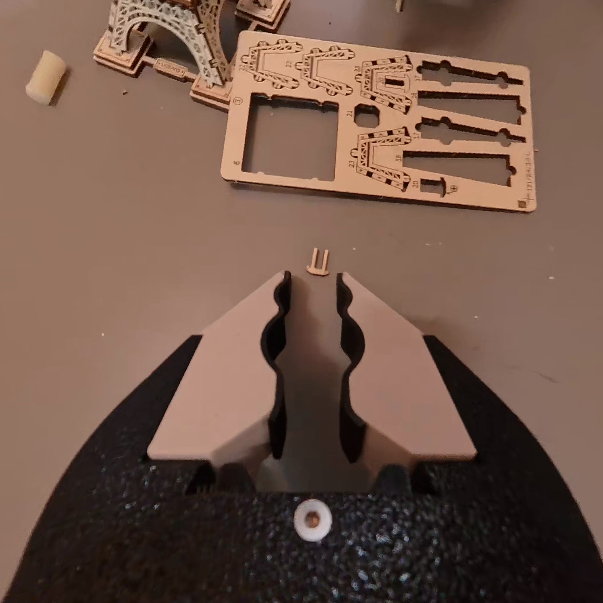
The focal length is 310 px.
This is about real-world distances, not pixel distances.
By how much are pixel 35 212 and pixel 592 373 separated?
29.2 cm

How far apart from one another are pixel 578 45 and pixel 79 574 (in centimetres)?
31.0

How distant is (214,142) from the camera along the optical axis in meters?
0.174

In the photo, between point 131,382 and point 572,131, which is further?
point 572,131

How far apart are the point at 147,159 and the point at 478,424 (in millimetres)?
192

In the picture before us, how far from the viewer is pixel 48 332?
6.07 inches

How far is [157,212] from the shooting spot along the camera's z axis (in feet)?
0.545

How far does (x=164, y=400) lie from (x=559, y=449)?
173 mm

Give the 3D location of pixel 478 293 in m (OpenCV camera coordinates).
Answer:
(0.091, -0.004, 0.154)

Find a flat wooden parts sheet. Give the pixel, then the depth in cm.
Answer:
[289,187], 16.0 cm

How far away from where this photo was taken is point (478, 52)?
182 millimetres

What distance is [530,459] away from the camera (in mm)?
60

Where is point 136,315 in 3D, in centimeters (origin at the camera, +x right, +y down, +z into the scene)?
(-8.0, 0.7, 15.5)

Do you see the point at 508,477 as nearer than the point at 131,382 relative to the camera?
Yes

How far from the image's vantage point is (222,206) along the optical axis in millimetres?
166

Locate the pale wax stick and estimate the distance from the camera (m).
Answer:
(46, 77), 0.173 m

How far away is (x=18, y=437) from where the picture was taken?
5.69 inches

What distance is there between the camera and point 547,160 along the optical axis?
0.168 metres

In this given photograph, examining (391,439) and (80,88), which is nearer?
(391,439)
